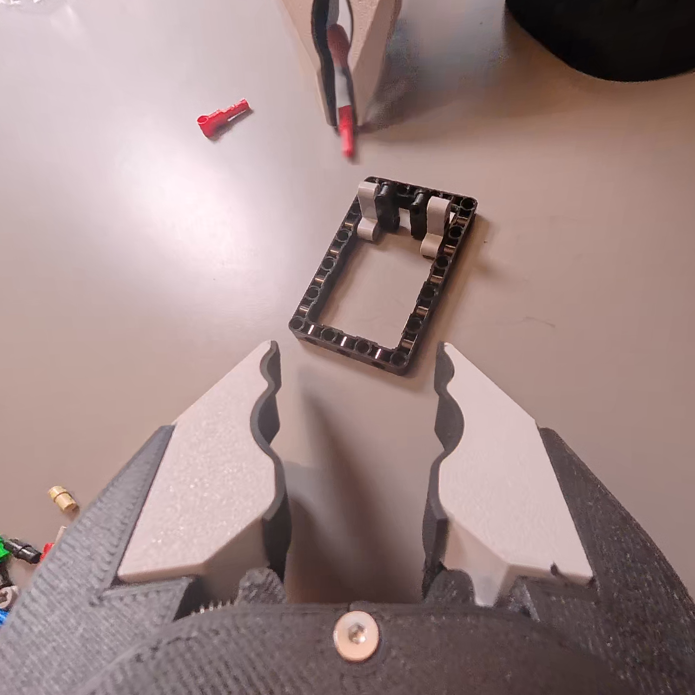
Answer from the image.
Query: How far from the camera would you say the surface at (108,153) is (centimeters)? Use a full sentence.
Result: Relative to the camera, the surface at (108,153) sits at a depth of 25 centimeters.
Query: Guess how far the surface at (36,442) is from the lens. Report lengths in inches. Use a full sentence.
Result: The surface at (36,442) has a depth from the camera of 7 inches.
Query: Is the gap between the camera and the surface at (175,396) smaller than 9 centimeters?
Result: no
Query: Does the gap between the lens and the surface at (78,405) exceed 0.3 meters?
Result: no
